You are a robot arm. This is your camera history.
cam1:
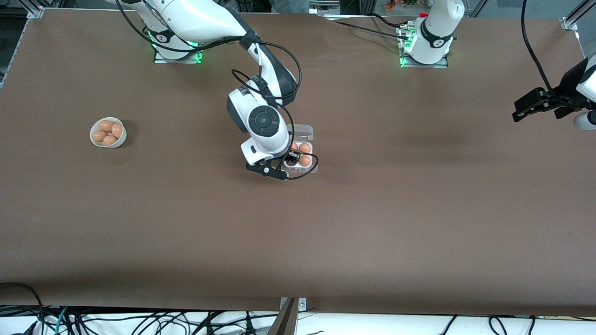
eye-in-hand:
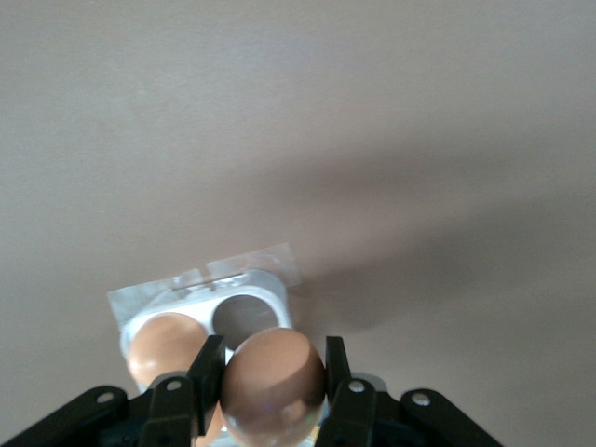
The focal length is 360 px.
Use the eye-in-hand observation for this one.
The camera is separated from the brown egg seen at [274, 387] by 139 millimetres.
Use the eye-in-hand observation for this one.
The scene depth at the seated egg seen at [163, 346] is 205 millimetres.
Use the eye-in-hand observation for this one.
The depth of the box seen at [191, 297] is 224 millimetres.
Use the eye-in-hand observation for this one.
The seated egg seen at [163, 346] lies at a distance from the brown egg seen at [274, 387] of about 95 millimetres.
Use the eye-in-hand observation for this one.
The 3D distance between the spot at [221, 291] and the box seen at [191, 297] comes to 21 millimetres.
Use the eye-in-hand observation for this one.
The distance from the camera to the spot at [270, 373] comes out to 143 millimetres.
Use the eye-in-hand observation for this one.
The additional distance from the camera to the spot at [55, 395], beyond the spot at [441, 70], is 59 millimetres.
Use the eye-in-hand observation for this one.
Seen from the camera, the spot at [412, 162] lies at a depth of 221 millimetres.
